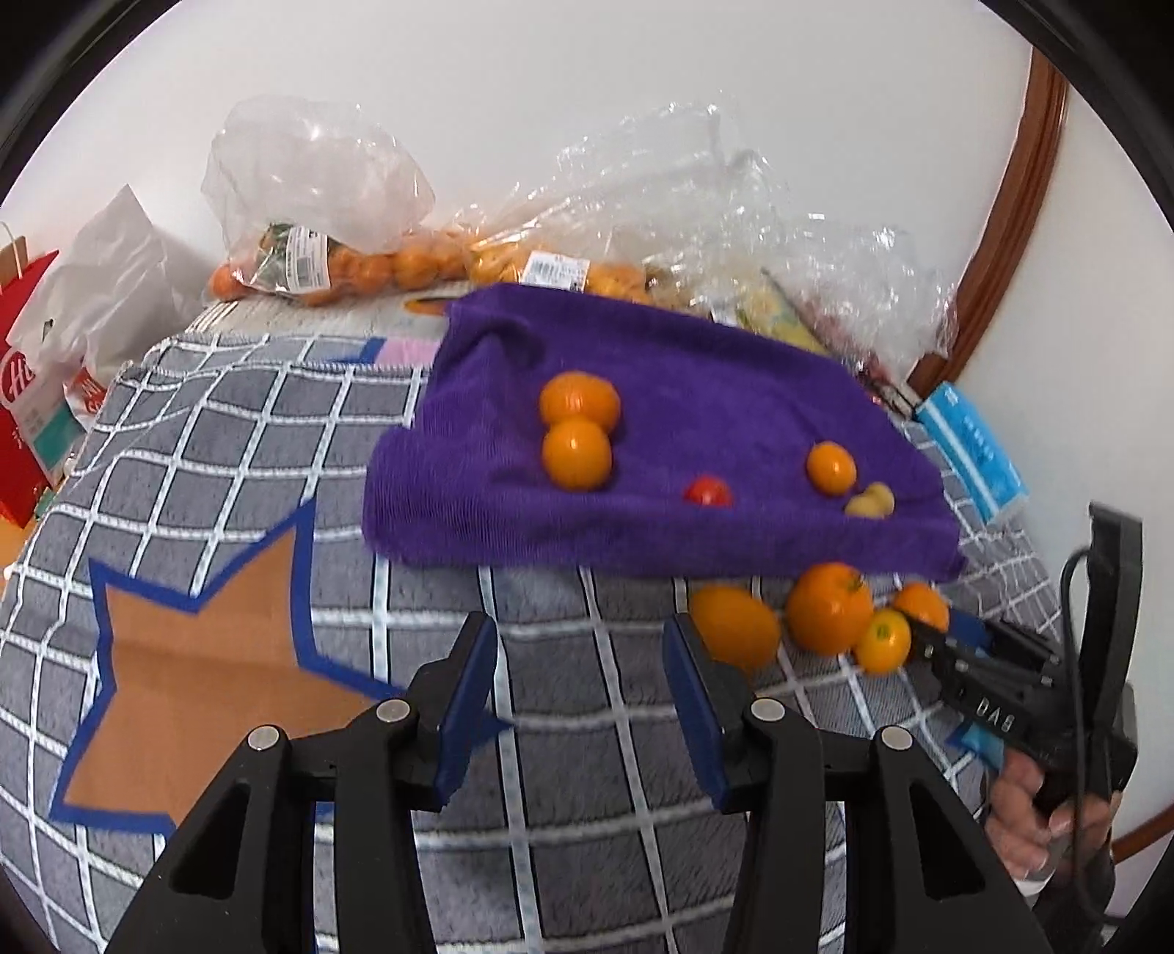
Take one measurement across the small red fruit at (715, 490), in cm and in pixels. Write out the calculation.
Real size ≈ 2.2 cm
Edge pixels: (686, 489), (731, 491)
Size in the image = √((731 − 686)² + (491 − 489)²) = 45 px
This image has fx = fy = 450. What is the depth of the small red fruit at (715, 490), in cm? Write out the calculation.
Distance = focal length × real size / size in the image = 450 × 2.2 / 45 = 22.0 cm
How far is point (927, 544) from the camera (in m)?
0.232
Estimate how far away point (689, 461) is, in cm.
25.2
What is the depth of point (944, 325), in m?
0.412
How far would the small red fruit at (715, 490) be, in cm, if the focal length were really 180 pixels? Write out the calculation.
Distance = focal length × real size / size in the image = 180 × 2.2 / 45 = 8.8 cm
